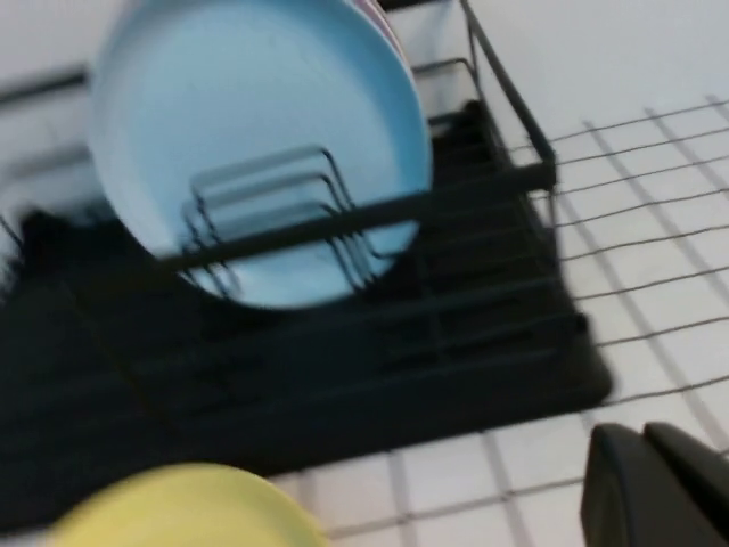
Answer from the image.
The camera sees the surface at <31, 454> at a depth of 33 centimeters.
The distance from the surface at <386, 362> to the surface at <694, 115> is 27 centimeters.
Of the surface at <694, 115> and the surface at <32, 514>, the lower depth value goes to the surface at <32, 514>.
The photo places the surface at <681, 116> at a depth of 44 centimeters.
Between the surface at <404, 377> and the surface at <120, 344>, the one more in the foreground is the surface at <404, 377>.
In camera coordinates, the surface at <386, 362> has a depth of 32 centimeters.
